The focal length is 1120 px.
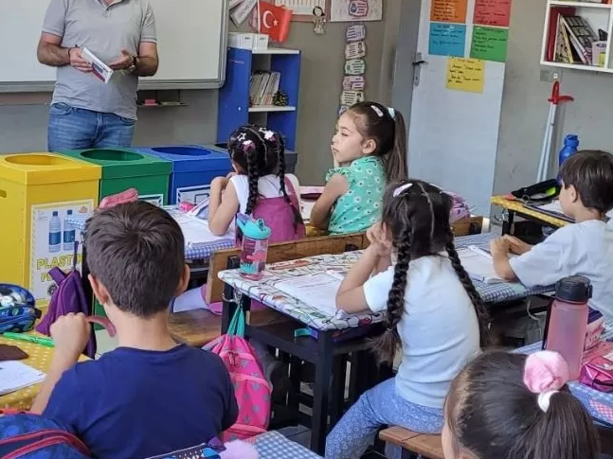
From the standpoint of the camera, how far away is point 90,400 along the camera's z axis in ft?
6.03

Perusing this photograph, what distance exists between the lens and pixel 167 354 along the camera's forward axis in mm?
1904

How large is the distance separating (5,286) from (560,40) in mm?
4557

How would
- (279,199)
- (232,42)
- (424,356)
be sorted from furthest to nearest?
(232,42) > (279,199) > (424,356)

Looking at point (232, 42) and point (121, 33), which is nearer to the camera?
point (121, 33)

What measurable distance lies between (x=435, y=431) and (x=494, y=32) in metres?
4.78

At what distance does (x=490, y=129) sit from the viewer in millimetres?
7256

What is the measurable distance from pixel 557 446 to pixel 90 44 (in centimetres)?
415

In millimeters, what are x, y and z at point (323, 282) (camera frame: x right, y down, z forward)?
(48, 151, 3198)

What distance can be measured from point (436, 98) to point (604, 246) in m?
4.35

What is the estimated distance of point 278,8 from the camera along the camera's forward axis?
6834 millimetres

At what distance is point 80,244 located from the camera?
3476 mm

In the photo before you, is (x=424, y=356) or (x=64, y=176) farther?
(x=64, y=176)

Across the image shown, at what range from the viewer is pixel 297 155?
721cm

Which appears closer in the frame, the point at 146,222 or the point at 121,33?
the point at 146,222

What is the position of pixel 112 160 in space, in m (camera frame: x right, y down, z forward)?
(-0.88, -0.31, 5.04)

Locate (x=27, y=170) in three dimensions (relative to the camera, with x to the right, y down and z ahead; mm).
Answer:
(-1139, -240, 4530)

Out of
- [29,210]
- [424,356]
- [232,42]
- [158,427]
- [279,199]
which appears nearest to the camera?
[158,427]

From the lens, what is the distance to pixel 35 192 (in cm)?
457

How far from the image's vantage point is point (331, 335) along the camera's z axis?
3009 mm

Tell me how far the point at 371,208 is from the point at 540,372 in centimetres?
242

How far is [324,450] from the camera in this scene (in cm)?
317

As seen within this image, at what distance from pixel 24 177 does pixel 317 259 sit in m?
1.63
